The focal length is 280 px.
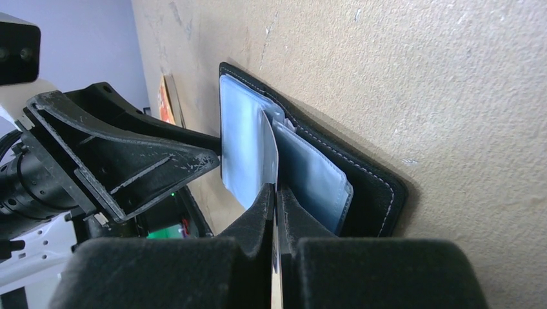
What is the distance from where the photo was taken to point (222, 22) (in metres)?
0.194

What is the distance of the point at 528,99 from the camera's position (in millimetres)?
65

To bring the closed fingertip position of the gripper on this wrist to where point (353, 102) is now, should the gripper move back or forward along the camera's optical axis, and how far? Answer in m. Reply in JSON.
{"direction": "back", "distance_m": 0.039}

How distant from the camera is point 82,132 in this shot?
0.186 m

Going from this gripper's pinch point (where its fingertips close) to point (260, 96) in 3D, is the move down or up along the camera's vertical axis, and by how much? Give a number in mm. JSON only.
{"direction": "up", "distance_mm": 52}

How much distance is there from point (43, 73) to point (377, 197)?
0.646 metres

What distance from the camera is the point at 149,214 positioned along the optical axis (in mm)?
428

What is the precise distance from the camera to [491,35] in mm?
67

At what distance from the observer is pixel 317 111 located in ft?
0.428

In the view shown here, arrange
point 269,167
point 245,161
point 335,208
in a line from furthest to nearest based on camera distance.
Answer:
point 245,161
point 269,167
point 335,208

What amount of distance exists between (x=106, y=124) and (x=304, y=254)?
0.650ft

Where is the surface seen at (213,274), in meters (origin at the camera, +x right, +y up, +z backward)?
(-0.007, -0.013, -0.032)

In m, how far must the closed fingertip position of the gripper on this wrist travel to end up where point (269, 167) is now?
0.021

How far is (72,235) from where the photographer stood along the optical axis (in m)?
0.372

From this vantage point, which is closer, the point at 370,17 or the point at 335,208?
the point at 370,17

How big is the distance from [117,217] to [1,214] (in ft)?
0.315

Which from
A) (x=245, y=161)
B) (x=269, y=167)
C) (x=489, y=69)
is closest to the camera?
(x=489, y=69)

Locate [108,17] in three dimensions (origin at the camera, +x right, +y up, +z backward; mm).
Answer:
(-316, 264, -513)

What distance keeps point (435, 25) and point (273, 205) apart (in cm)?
8.2

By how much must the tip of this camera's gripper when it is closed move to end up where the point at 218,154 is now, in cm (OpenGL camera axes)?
(-4.8, 1.9, -8.5)

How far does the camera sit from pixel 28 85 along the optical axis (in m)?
0.208

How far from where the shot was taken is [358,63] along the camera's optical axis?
10.4cm

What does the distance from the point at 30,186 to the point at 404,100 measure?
0.258m

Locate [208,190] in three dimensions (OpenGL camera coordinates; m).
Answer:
(-0.085, -0.038, -0.341)

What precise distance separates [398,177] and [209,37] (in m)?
0.186

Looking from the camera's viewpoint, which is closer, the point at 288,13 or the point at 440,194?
the point at 440,194

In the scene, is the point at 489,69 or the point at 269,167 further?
the point at 269,167
